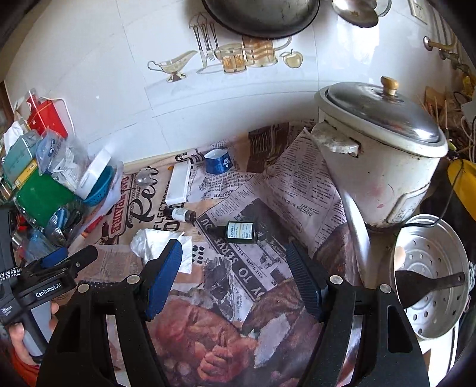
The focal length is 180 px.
If I drag the green dropper bottle near (x=238, y=232) straight toward the white rice cooker, which way does it move in the image, left or right? -> right
If a lamp at the camera lit two equally pale objects, which would get less light, the white rice cooker or the blue cup? -> the blue cup
To make 'the white rice cooker is ___ the camera than the brown bottle near (x=181, y=214)' false, which would you put in the blank, closer to or farther from? -> farther from
Drawing a vertical divider line midway between the brown bottle near (x=181, y=214) and the white rice cooker, which side of it is the brown bottle near (x=181, y=214) on, left or right? -> left
